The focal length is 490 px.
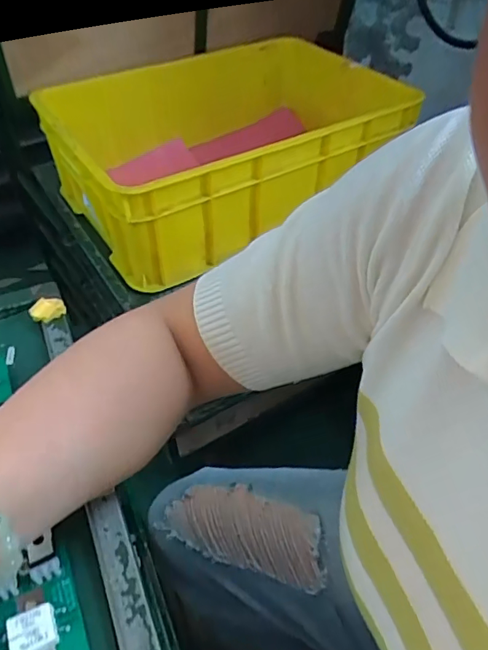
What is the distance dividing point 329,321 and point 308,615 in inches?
15.20

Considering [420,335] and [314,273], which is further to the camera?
[314,273]

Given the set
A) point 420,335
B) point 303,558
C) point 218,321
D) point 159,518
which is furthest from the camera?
point 159,518

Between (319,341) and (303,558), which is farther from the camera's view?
(303,558)

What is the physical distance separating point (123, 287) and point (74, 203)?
29.7cm

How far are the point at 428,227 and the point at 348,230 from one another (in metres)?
0.045

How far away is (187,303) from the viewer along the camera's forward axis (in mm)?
368

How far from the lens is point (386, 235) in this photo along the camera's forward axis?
264mm

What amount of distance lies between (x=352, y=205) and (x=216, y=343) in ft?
0.424

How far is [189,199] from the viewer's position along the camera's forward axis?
2.394ft

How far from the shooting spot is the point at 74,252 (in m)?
0.958

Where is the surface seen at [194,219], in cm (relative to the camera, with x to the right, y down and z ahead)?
(-7.7, -16.3, 76.0)

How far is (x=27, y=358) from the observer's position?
1.302 feet

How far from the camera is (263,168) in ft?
2.512

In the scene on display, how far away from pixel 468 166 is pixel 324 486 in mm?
456

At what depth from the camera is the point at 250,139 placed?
4.135ft

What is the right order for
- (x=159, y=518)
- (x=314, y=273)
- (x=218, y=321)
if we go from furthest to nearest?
(x=159, y=518)
(x=218, y=321)
(x=314, y=273)

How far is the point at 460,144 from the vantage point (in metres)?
0.244

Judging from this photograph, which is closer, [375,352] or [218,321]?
[375,352]

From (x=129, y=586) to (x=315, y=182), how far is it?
0.743m

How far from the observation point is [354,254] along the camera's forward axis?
276mm

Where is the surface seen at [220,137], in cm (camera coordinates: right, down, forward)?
(-5.5, -43.9, 114.7)

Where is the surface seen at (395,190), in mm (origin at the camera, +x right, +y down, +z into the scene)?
(81, -72, 261)
